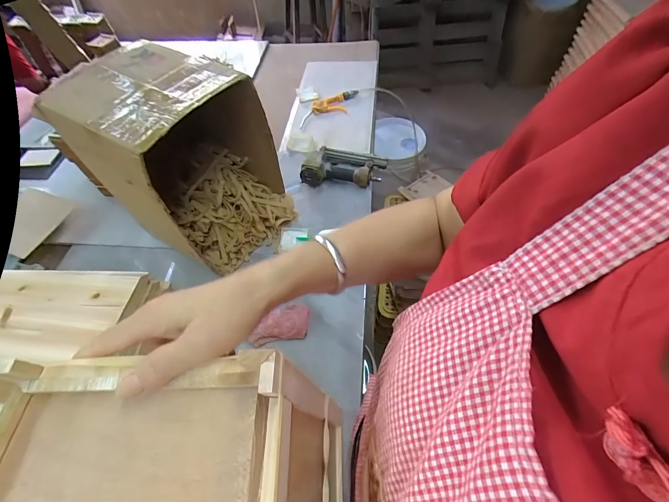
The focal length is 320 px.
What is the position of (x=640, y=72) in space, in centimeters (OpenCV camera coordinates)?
(14.4, -8.4, 14.9)

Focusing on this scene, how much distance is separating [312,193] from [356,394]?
1.755 ft

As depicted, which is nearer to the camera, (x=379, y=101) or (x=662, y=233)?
(x=662, y=233)

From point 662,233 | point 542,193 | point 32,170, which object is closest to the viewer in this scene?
point 662,233

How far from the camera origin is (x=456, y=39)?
2232 millimetres

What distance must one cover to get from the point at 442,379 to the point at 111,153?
1.891 feet

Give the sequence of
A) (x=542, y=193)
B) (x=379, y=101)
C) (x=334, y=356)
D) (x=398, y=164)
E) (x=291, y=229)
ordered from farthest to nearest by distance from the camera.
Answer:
(x=379, y=101), (x=398, y=164), (x=291, y=229), (x=334, y=356), (x=542, y=193)

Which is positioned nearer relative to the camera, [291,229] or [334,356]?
[334,356]

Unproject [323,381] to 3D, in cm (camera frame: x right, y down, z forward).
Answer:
(-2.1, 26.1, 63.5)

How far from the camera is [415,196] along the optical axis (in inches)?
53.59

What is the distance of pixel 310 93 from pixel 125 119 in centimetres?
78.6

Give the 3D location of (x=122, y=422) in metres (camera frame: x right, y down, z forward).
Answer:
(-0.150, 0.121, 0.223)

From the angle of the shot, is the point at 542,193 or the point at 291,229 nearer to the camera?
the point at 542,193

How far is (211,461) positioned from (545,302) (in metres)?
0.22

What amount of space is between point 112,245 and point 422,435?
93.5 centimetres

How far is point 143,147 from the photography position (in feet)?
1.50

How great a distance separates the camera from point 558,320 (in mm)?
141

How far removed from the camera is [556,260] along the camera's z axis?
0.496 feet

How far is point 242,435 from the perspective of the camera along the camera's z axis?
0.21m

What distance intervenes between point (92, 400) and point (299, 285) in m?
0.17

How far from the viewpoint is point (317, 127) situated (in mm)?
1108

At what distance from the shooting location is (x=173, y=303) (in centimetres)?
23.6

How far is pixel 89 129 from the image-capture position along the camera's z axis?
0.48 m
